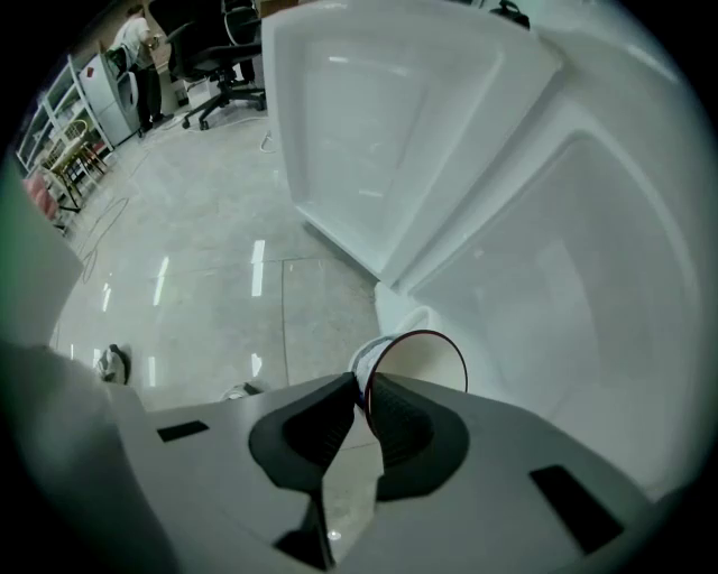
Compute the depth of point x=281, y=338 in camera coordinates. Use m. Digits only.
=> 0.320
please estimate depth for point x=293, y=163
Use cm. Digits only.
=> 26.3
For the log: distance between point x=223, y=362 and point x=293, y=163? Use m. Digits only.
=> 0.419
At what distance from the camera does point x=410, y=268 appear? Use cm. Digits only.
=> 25.7
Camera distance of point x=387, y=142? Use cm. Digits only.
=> 15.2
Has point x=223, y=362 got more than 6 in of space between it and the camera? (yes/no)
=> yes
